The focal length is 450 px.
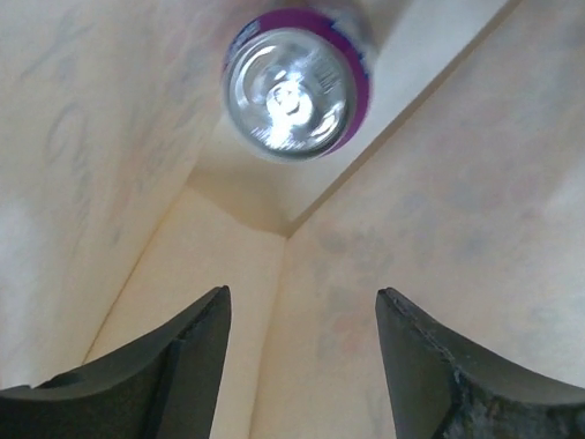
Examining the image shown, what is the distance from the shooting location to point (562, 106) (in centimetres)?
18.6

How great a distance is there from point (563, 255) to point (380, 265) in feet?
0.325

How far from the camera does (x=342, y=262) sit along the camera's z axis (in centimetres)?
27.4

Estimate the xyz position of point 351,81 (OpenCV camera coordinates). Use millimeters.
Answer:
(23, -55, 178)

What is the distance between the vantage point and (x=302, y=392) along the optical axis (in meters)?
0.241

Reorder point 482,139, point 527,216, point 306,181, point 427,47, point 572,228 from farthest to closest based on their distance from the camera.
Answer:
point 306,181
point 427,47
point 482,139
point 527,216
point 572,228

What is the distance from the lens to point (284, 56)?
17.6 cm

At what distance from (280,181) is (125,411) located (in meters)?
0.272

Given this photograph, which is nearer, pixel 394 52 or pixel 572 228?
pixel 572 228

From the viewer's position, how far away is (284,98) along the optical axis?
18.5 cm

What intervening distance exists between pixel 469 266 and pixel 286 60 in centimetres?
11.7

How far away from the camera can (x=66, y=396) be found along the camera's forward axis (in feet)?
0.164

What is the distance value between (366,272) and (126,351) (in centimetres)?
18.5

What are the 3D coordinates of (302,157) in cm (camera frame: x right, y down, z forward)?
(0.5, -2.7, 19.9)

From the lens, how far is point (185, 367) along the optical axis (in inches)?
3.84

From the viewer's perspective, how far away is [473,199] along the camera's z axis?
0.685 ft

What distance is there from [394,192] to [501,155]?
0.227ft

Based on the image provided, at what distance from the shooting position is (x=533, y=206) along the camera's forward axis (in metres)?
0.179

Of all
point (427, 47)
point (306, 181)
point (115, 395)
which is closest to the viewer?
point (115, 395)

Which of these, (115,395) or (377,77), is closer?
(115,395)

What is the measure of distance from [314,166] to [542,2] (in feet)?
0.542

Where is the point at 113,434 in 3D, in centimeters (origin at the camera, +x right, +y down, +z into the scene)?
(-2.5, 3.0, 6.2)

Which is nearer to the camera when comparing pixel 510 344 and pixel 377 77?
pixel 510 344
